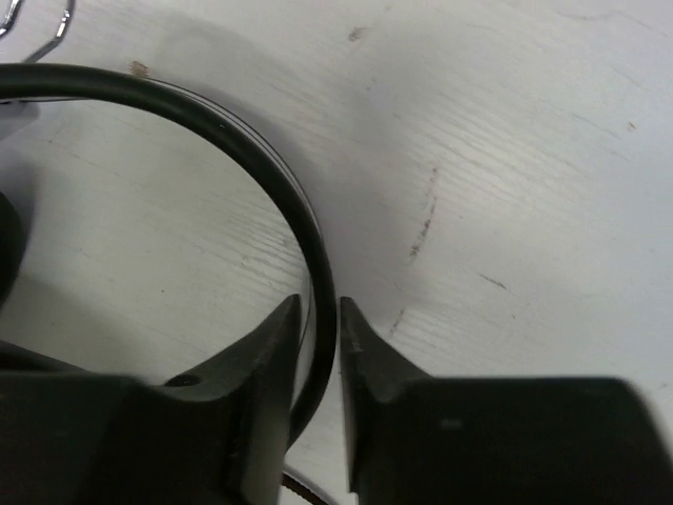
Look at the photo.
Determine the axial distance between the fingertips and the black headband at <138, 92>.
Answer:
1.3 in
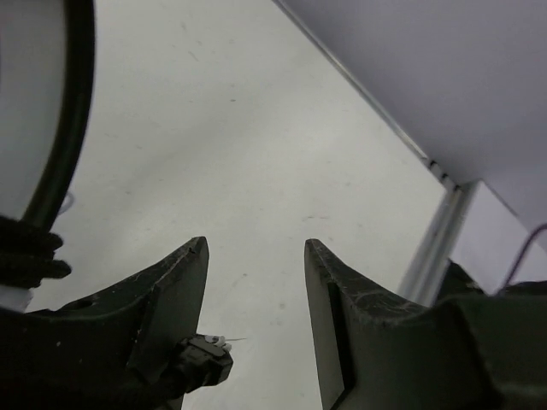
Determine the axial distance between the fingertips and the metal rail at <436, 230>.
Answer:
8.1 in
